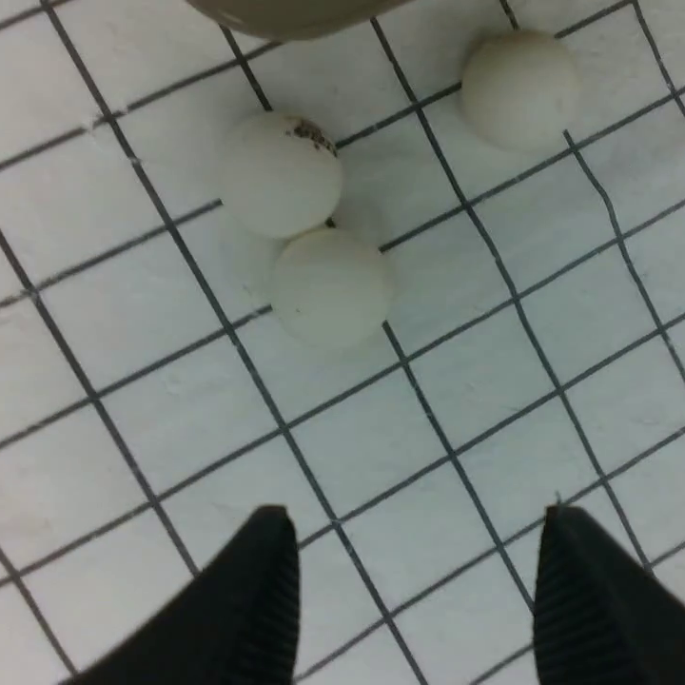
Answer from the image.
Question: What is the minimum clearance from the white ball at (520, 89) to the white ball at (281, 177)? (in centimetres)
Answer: roughly 5.1 centimeters

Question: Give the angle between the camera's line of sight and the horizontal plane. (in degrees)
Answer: roughly 80°

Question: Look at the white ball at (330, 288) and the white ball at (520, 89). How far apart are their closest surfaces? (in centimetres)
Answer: roughly 5.6 centimeters

